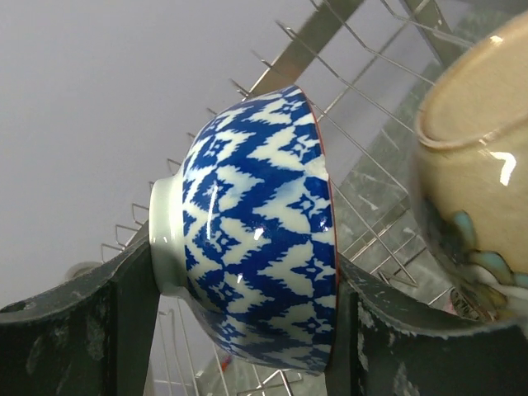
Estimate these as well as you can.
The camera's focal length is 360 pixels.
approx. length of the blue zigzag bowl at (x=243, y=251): 89 mm
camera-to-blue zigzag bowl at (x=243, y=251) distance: 100 mm
